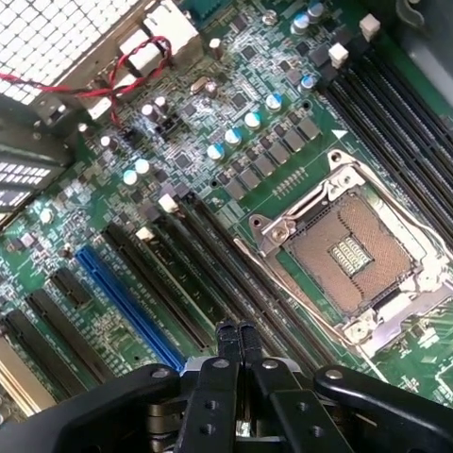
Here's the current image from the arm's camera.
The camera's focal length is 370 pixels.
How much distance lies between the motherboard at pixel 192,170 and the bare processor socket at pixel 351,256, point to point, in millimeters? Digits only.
102
